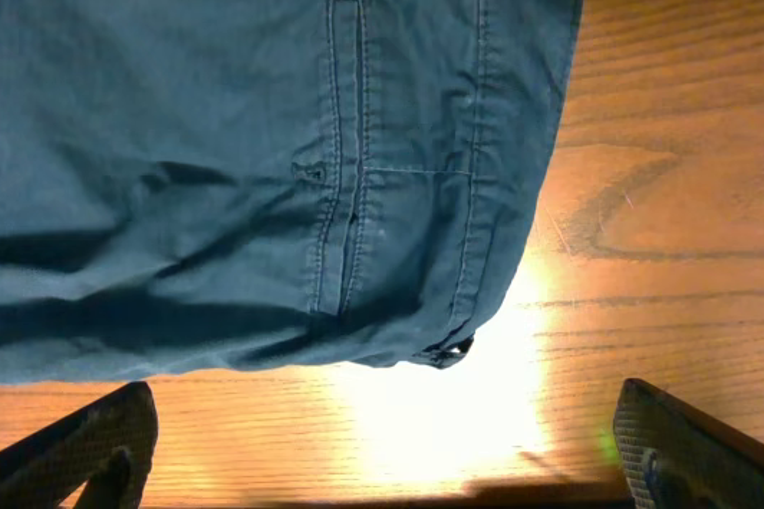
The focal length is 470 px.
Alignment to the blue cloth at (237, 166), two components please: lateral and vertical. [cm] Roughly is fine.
left: 7cm; up: 1cm

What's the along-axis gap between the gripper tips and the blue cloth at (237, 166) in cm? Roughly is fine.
about 15cm

